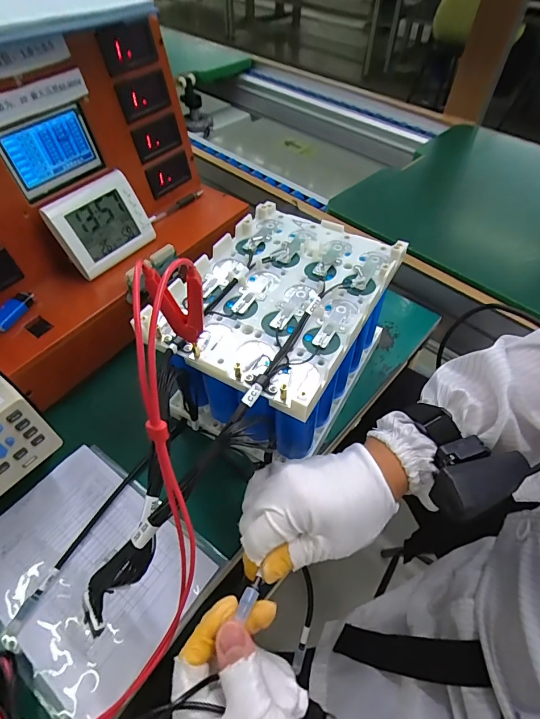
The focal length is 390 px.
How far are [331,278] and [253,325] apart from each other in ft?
0.331

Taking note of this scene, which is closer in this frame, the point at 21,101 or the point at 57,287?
the point at 21,101

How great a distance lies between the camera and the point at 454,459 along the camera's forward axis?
28.6 centimetres

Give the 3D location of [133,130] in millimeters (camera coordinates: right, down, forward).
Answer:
(-177, -298, 510)

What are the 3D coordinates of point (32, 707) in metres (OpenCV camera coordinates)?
(-0.190, 0.278, 0.313)

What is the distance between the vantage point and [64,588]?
1.174 feet

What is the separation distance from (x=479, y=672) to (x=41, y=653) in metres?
0.371

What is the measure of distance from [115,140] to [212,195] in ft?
0.520

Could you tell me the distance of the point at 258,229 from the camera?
1.480ft

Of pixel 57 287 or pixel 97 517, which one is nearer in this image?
pixel 97 517

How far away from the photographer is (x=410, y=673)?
36.0cm

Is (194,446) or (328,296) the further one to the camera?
(194,446)

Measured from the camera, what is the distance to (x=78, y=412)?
51.2 centimetres

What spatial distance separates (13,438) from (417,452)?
344mm

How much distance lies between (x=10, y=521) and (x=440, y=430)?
424mm

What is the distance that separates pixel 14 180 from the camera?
43.1 cm

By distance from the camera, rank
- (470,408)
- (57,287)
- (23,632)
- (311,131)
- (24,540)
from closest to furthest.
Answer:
(470,408), (23,632), (24,540), (57,287), (311,131)

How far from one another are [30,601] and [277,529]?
0.252m

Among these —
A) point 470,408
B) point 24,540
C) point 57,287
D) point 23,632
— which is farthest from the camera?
point 57,287

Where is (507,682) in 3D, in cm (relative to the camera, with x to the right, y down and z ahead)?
(18.6, 25.3, 30.7)

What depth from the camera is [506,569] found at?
0.375 metres

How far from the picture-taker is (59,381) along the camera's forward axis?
482 millimetres

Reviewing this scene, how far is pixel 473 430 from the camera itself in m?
0.304
